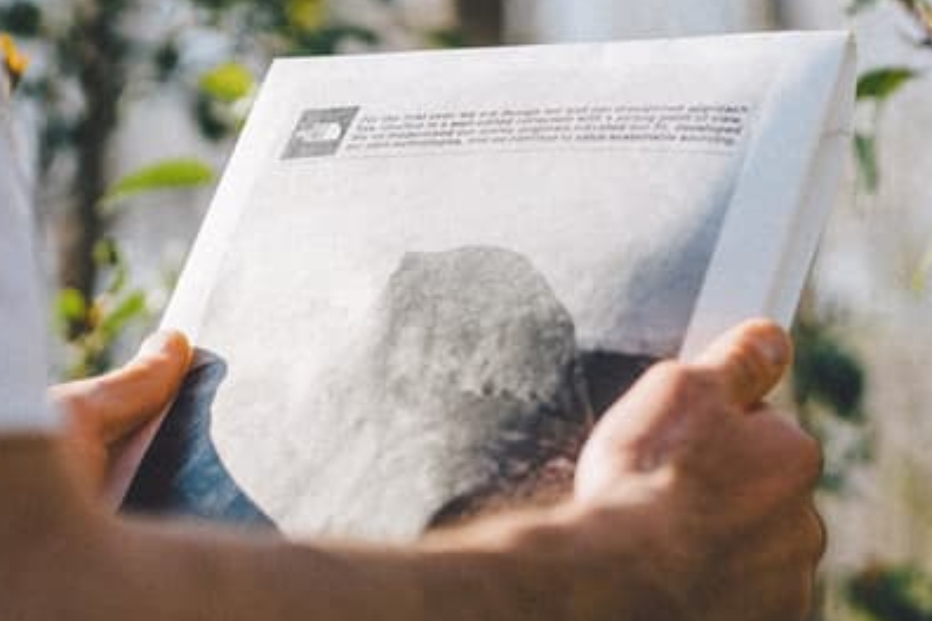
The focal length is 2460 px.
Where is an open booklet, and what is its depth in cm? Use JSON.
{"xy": [481, 266], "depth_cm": 80.9}
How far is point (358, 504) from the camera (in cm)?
75.4
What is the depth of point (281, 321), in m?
0.838
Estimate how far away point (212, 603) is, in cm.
62.6
